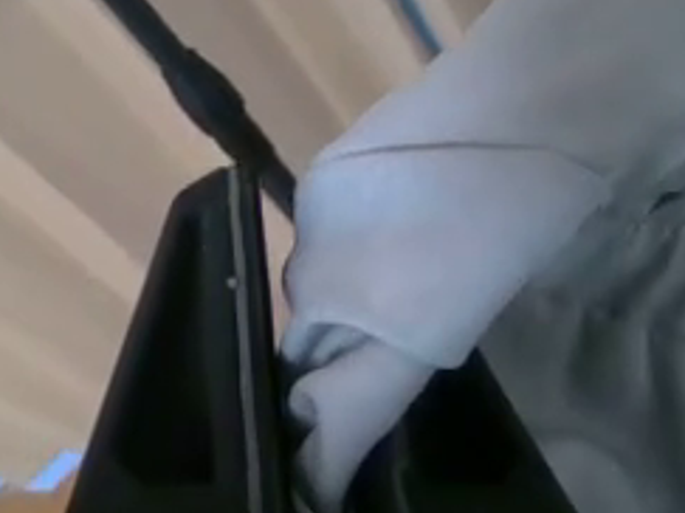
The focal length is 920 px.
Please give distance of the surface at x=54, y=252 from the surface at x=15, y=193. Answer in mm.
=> 129 mm
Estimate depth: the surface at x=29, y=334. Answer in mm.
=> 1112 mm
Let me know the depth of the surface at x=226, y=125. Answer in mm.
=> 536 mm
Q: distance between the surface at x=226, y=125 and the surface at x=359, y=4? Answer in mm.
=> 308 mm
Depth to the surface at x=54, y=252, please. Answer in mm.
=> 1041 mm
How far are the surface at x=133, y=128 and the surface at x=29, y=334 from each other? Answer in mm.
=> 365 mm
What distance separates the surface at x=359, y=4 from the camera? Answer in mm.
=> 798 mm
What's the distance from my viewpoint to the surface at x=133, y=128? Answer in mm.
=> 890 mm
